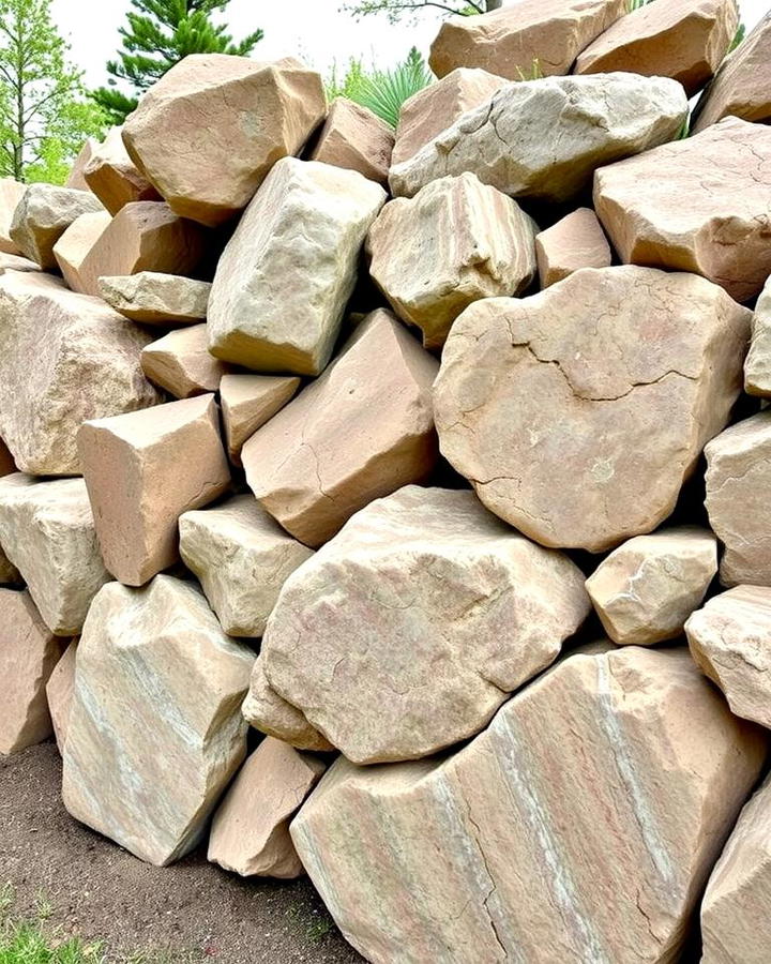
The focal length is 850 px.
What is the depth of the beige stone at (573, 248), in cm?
205.9
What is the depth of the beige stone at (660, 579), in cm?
162.9
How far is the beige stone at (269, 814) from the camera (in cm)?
213.3
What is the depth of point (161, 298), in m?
2.616
